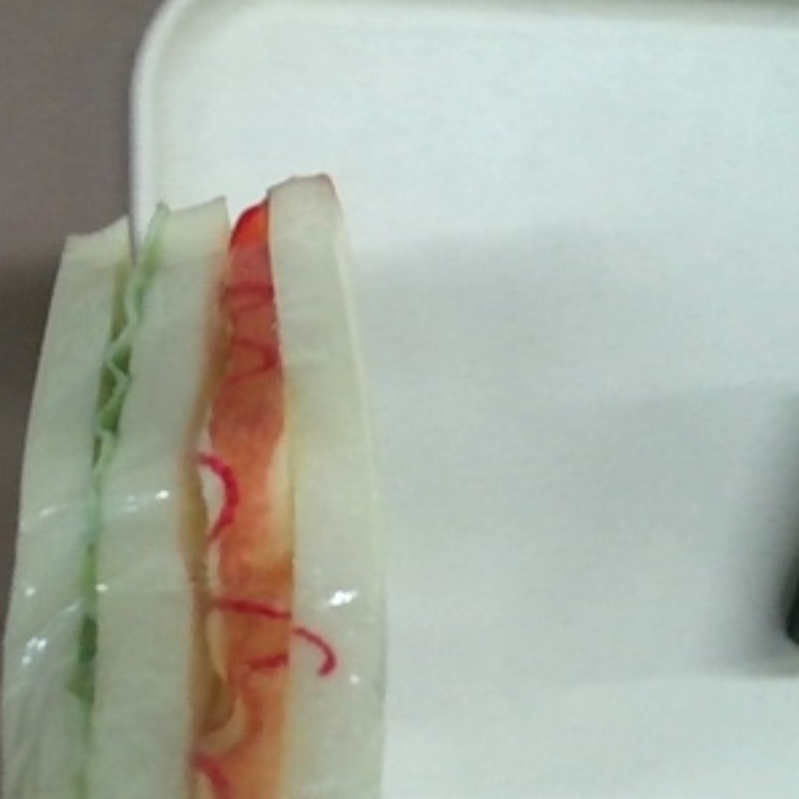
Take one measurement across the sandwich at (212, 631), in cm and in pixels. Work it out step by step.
Real size ~ 4.3 cm
Opposite edges: (6, 631), (384, 631)
Size in pixels = 384 - 6 = 378 px
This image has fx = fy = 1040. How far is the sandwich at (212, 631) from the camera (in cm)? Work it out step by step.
Distance from the camera = focal length * real size / size in pixels = 1040 * 4.3 / 378 = 11.8 cm
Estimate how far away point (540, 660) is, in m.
0.285
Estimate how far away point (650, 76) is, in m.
0.251
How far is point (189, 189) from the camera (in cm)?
25.5
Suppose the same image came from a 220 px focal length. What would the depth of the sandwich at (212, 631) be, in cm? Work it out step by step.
Distance from the camera = focal length * real size / size in pixels = 220 * 4.3 / 378 = 2.5 cm
